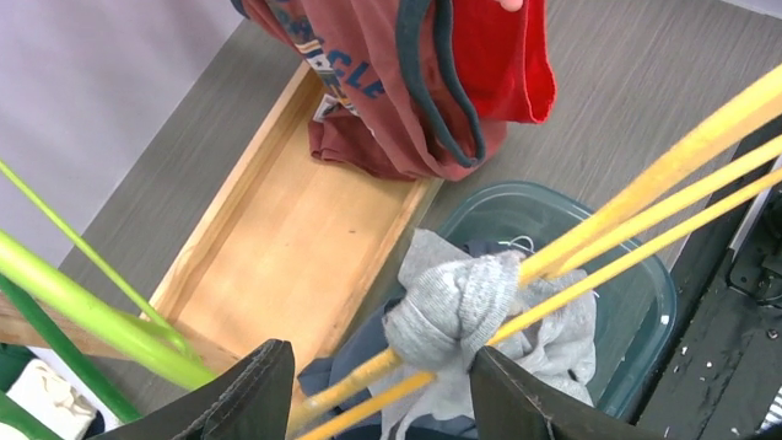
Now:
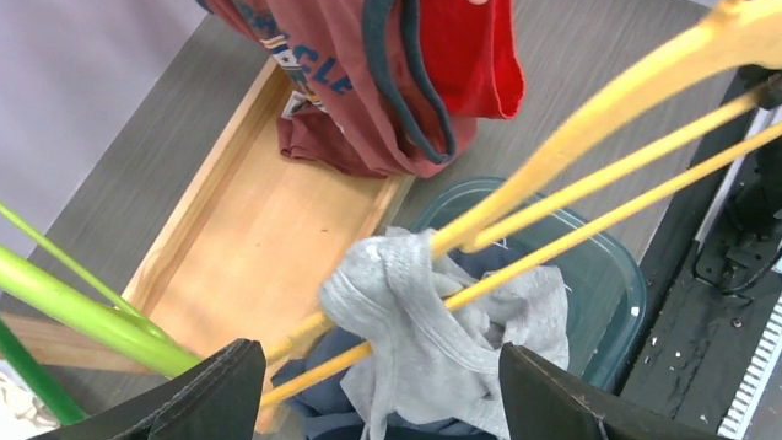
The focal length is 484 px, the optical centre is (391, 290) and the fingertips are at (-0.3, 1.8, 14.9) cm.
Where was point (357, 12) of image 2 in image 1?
[392, 19]
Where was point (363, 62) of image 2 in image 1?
[396, 66]
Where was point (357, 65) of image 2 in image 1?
[390, 70]
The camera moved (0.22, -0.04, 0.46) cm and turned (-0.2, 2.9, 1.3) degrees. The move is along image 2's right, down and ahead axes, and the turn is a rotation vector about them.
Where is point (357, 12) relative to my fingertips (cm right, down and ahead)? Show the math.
Match in image 1: (392, 19)
Lens distortion: small
With the camera's turn undone = (392, 19) rotated by (0.2, -2.9, -1.3) degrees = (361, 17)
Shift in y = 17 - 12 = 5 px, too small to triangulate
Depth ~ 28.6 cm
Right of the camera ~ -2.0 cm
Down from the camera ~ -16.6 cm
Offset = (right, down, depth) - fingertips = (-2.0, -16.6, 28.6) - (-0.3, 1.8, 14.9) = (-1.7, -18.4, 13.7) cm
Would closing now pinch that exact spot? no
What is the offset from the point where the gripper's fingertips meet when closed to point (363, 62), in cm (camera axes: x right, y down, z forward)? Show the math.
Match in image 1: (396, 66)
Lens distortion: small
With the camera's turn undone = (396, 66) rotated by (0.2, -2.9, -1.3) degrees = (366, 64)
Shift in x = 366 - 363 = 3 px, too small to triangulate
Depth ~ 33.7 cm
Right of the camera = (x - centre x) * depth / focal length = (363 - 391) * 33.7 / 484 = -1.9 cm
Down from the camera = (y - centre y) * depth / focal length = (62 - 290) * 33.7 / 484 = -15.9 cm
Offset = (right, down, depth) - fingertips = (-1.9, -15.9, 33.7) - (-0.3, 1.8, 14.9) = (-1.6, -17.7, 18.8) cm
Would closing now pinch that exact spot? no
